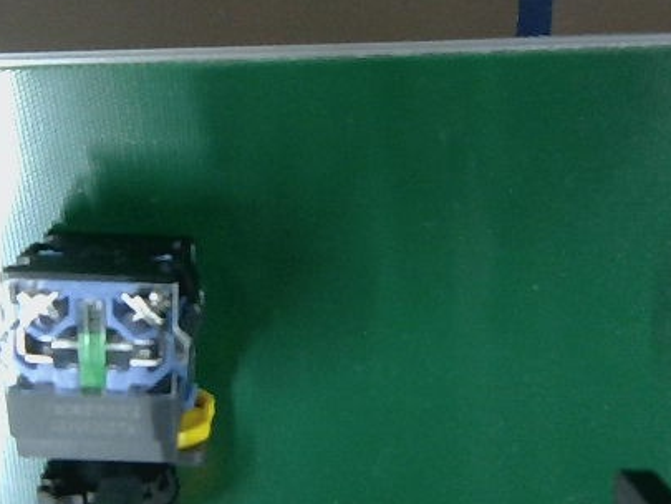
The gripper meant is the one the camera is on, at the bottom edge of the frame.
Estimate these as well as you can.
end-effector offset to the yellow-capped button at (100, 380):
Left 5.6 centimetres, then up 2.5 centimetres, then back 0.2 centimetres
